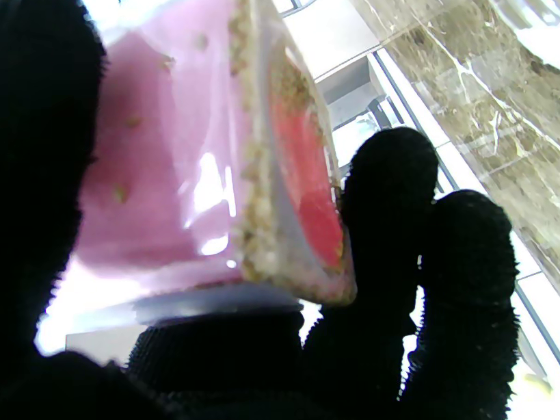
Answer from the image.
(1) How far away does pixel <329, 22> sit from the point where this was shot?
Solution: ~858 millimetres.
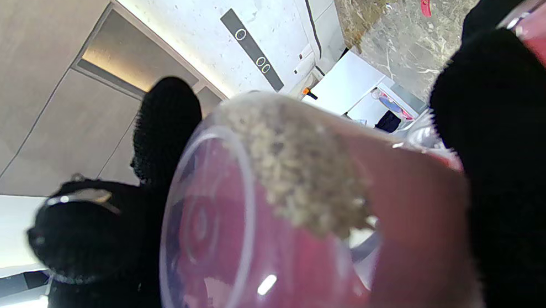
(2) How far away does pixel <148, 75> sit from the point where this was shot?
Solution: ~801 millimetres.
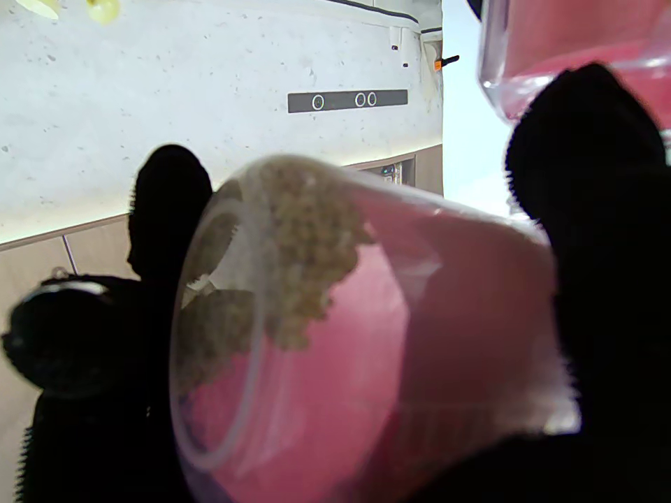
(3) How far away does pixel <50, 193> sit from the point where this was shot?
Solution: ~466 millimetres.
